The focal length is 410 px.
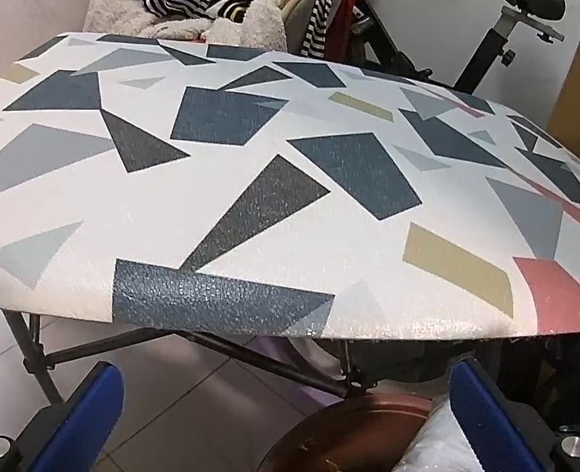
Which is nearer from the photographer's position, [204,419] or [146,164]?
[146,164]

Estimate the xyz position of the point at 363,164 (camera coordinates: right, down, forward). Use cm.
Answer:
(6.6, -6.3, 35.1)

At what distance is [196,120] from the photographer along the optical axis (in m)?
0.362

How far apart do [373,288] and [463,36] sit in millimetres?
1395

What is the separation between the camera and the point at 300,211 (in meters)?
0.274

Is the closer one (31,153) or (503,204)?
(31,153)

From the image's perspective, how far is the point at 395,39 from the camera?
4.620 feet

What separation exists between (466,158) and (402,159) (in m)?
0.103

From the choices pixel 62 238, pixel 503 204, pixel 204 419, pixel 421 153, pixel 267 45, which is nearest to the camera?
pixel 62 238

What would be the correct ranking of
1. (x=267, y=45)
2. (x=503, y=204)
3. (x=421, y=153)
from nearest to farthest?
(x=503, y=204)
(x=421, y=153)
(x=267, y=45)

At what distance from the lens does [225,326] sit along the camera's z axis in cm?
19.7

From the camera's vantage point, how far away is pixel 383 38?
3.897 feet

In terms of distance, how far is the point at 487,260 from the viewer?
272mm

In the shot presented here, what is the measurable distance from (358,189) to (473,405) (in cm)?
23.3

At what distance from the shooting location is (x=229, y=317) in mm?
199

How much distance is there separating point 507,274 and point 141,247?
0.249 meters

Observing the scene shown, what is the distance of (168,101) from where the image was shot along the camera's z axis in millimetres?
390

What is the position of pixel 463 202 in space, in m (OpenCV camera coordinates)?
(0.154, -0.030, 0.336)

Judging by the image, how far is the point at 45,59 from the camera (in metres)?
0.456

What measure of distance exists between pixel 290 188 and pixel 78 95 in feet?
0.881

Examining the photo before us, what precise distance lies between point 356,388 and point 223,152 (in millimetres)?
304

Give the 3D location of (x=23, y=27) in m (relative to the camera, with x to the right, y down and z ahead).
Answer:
(-0.710, -0.567, 0.801)

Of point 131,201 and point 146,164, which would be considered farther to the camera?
point 146,164
